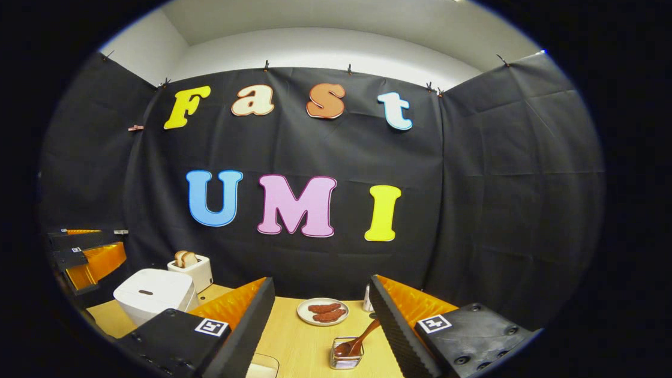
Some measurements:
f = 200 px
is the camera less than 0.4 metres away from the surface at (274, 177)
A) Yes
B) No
B) No
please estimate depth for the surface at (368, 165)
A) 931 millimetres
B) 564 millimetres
A) 931 millimetres
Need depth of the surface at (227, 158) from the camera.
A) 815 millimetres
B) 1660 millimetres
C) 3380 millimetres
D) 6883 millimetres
A) 815 millimetres
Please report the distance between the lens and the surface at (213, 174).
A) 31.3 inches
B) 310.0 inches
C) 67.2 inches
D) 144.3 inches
A) 31.3 inches
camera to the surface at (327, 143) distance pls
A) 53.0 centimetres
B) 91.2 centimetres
B) 91.2 centimetres
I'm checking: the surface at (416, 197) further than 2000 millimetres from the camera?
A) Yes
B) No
B) No
